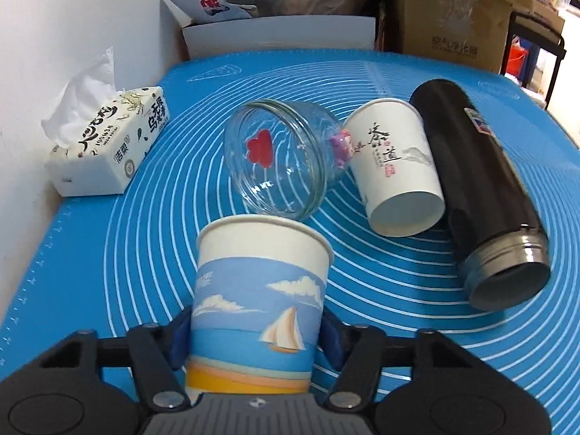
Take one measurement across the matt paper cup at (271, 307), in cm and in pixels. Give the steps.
Physical span ≈ 5.2 cm
Opposite edges: (193, 301), (322, 312)
Apparent span = √((322 - 193)² + (312 - 301)²) = 129 px
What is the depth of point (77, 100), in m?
0.22
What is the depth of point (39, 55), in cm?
20.5
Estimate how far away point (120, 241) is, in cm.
21.9
